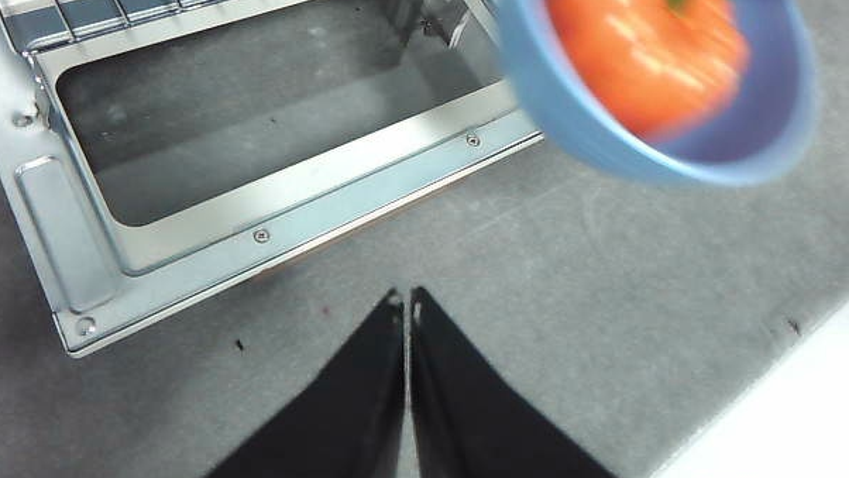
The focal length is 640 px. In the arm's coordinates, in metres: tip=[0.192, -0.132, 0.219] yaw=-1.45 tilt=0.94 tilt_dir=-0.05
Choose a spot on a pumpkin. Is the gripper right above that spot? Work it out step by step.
Pumpkin: pixel (645, 27)
Spot straight below the gripper: (316, 455)
Gap right in the picture ≈ 0.098 m
Gap up in the picture ≈ 0.126 m
Picture right, in the arm's axes = (cos(yaw), sin(yaw)) = (cos(-1.45), sin(-1.45)) = (0.121, -0.993)
Picture up, in the arm's axes = (-sin(yaw), cos(yaw)) = (0.993, 0.121)
Move = gap right * picture right + gap up * picture up = 0.098 * (0.121, -0.993) + 0.126 * (0.993, 0.121) = (0.137, -0.082) m
Goal = tip + move = (0.192, -0.132) + (0.137, -0.082) = (0.329, -0.214) m
Distance to move = sqrt(0.137^2 + (-0.082)^2) = 0.160 m
Lined up (within 0.02 m)? 0.160 >= 0.02, so no
